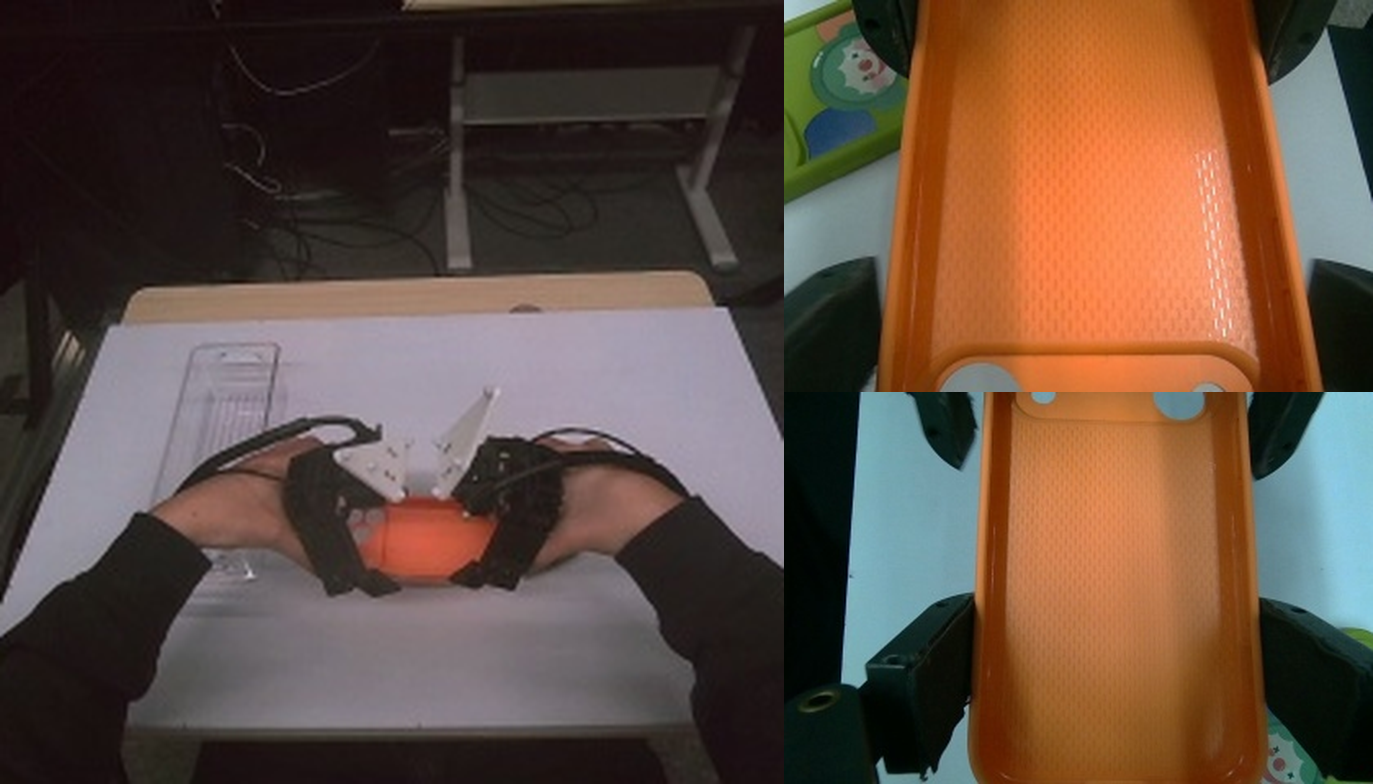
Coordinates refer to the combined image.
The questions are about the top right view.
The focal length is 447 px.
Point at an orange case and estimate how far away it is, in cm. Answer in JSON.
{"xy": [1088, 206], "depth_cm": 9.9}
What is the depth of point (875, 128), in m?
0.184
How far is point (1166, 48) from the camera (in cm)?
11.2
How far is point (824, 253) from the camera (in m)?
0.181
